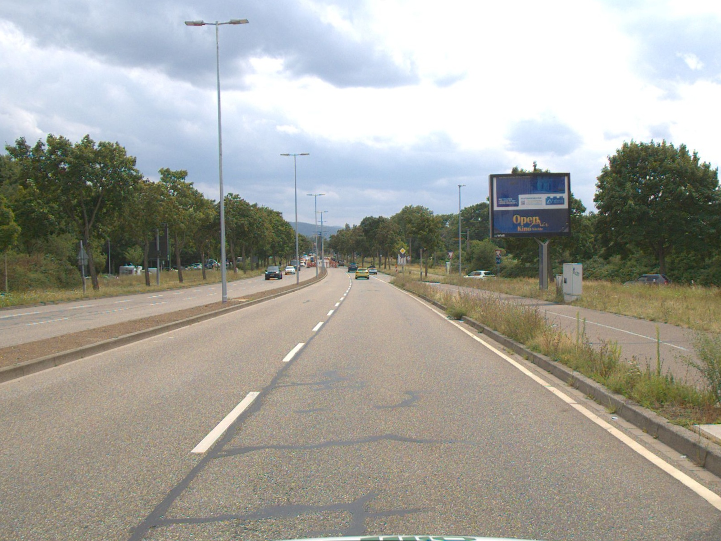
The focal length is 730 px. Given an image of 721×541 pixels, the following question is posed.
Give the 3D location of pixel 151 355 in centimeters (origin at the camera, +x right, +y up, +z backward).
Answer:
(-356, -138, -1252)

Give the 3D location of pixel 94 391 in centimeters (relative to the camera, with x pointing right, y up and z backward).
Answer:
(-324, -141, -899)

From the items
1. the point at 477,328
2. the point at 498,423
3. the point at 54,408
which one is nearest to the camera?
the point at 498,423

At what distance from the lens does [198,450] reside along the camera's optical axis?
6.06 metres

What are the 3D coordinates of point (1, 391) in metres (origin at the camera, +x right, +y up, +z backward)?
(-4.30, -1.39, -8.84)

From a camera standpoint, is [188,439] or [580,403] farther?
[580,403]

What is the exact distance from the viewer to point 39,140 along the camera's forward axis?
4901cm

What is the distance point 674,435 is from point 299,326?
1277 cm

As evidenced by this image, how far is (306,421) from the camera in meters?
7.20

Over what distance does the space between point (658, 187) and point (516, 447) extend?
57.6m

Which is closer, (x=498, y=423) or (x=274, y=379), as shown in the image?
(x=498, y=423)

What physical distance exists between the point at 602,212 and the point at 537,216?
103 feet

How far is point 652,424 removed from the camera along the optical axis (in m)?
7.05

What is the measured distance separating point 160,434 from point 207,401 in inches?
65.7

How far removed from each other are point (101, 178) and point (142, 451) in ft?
147

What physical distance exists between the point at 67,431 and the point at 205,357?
550 centimetres

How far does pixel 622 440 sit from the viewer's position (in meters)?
6.49

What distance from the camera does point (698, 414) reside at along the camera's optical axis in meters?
6.79

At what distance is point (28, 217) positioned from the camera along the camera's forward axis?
45.6m

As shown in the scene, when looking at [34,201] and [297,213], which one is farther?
[297,213]

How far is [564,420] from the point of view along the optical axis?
24.3 feet

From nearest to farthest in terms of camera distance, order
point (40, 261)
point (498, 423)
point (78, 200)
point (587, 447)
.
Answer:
point (587, 447) < point (498, 423) < point (78, 200) < point (40, 261)

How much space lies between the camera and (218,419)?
723 centimetres
